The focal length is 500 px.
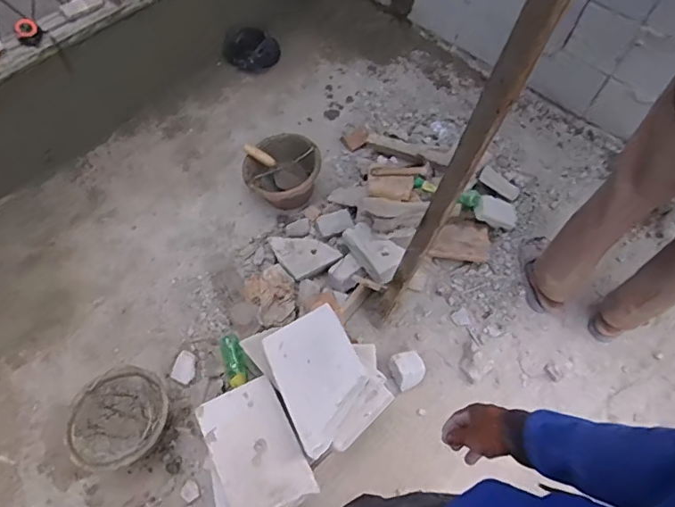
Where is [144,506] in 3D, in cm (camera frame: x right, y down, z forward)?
(-51.3, 67.0, 128.7)

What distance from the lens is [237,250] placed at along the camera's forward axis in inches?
66.88

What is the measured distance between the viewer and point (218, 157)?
1.97 metres

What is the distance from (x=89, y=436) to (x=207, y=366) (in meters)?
0.37

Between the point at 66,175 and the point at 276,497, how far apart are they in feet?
4.59

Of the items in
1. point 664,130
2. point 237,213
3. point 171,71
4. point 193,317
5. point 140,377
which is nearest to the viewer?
point 664,130

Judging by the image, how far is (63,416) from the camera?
1.39 metres

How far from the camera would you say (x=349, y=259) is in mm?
1627

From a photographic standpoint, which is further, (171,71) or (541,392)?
(171,71)

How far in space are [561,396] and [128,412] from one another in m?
1.26

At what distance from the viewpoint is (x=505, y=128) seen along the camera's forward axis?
6.790 feet

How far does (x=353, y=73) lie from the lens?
2.32 m

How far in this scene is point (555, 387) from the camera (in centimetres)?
157.9

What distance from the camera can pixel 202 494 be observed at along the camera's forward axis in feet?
4.33

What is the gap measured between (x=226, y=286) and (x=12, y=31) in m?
1.05

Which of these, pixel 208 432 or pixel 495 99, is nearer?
pixel 495 99

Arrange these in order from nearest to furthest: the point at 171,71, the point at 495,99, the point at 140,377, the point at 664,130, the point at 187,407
the point at 495,99 → the point at 664,130 → the point at 140,377 → the point at 187,407 → the point at 171,71

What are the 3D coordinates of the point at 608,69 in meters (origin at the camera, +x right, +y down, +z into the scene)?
(1.021, -0.697, 1.957)

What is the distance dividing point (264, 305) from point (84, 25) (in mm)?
1137

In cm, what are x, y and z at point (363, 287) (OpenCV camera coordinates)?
(7.9, 10.8, 157.5)

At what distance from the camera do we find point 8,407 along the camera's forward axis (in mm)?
1398

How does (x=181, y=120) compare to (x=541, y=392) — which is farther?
(x=181, y=120)

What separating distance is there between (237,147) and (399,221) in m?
0.85
